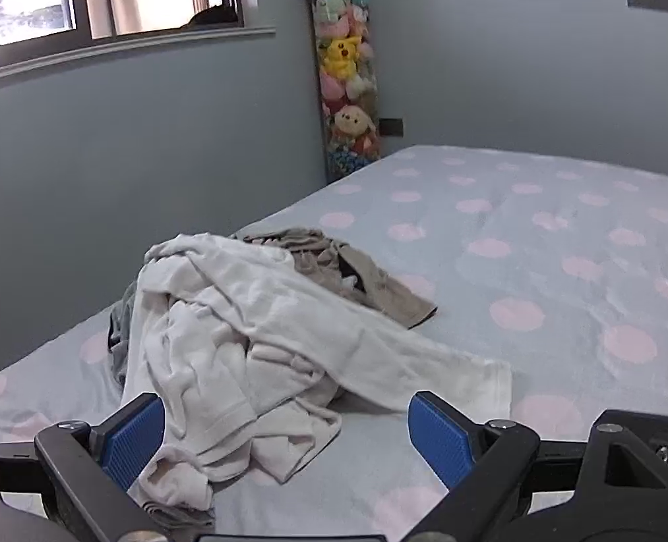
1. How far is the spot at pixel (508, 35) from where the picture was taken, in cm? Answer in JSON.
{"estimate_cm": 181.1}
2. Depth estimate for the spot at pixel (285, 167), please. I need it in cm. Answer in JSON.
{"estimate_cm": 215.3}
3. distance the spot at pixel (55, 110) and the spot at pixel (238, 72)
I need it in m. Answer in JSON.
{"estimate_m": 0.808}
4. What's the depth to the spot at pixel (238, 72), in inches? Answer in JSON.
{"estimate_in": 71.5}
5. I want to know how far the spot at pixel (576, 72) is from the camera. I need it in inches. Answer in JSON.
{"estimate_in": 67.3}
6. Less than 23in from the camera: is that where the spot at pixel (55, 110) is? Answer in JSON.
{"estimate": false}
